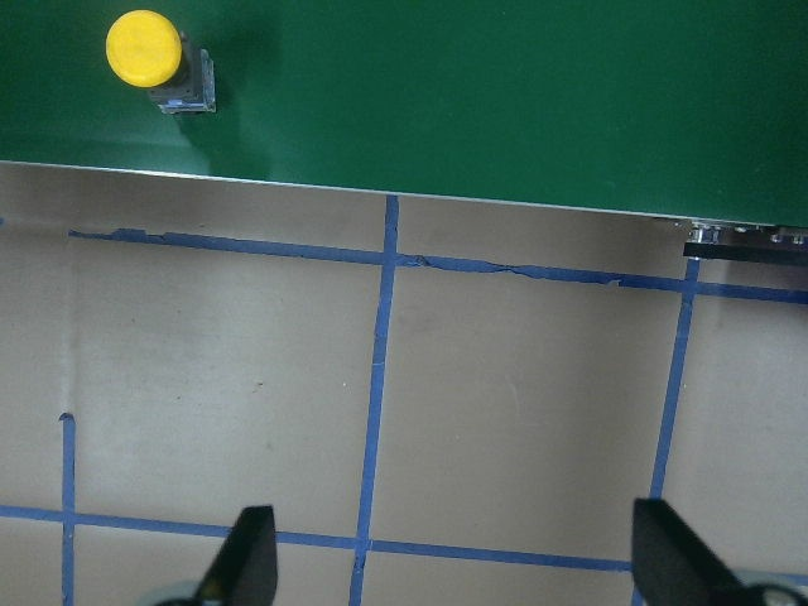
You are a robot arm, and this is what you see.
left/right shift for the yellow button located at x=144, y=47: left: 15.2 centimetres
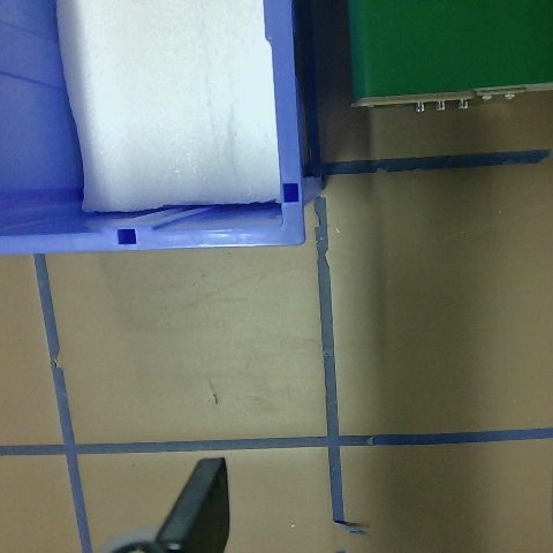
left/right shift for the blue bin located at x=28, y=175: left: 22.5 centimetres
